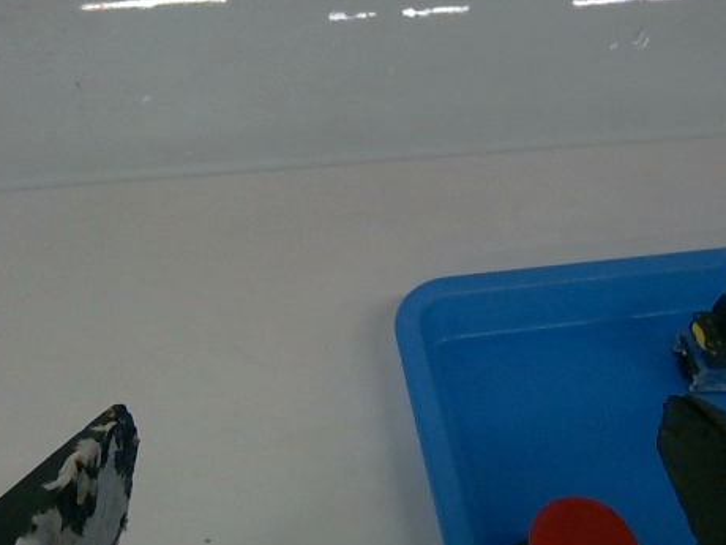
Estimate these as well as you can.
Query: Looking from the camera, how much further away is pixel x=564, y=174 than pixel x=128, y=364?
Result: About 12.3 cm.
Query: how far away is pixel x=130, y=131 from the camera in this shot
Result: About 47.6 cm.
Query: Camera-wise, pixel x=128, y=471 or pixel x=662, y=236, which is closer?
Result: Pixel x=128, y=471.
